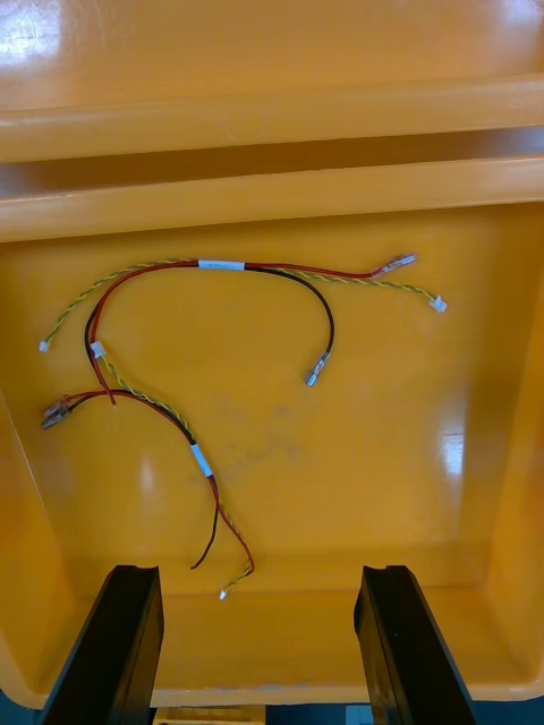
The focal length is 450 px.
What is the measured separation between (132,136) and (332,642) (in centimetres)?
31.4

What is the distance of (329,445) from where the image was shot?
0.890 feet

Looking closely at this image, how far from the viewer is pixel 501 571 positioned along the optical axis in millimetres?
294

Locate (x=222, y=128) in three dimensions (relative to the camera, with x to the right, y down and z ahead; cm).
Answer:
(-1.3, -7.6, 14.4)

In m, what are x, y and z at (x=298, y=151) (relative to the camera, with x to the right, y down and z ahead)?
(0.012, -0.073, 0.153)

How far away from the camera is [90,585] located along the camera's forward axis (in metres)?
0.326

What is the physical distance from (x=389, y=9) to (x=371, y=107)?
77mm

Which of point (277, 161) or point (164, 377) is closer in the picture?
point (277, 161)

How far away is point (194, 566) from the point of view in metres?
0.316

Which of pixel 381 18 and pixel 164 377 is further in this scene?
pixel 164 377

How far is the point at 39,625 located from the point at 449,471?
28.2 centimetres

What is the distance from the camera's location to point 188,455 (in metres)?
0.275

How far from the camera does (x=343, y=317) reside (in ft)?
0.777

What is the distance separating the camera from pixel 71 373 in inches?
9.93

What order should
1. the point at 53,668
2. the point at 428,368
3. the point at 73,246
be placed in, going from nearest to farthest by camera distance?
the point at 73,246
the point at 428,368
the point at 53,668

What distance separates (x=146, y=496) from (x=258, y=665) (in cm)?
13.1

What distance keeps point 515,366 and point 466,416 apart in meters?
0.039

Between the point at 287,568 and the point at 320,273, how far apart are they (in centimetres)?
21.1

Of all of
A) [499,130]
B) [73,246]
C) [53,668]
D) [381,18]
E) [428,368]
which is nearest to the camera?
[499,130]

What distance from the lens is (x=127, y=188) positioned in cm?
15.2

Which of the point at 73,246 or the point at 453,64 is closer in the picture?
the point at 453,64

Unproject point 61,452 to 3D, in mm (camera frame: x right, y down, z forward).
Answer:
(-124, 56, 276)

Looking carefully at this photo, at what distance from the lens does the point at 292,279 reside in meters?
0.226
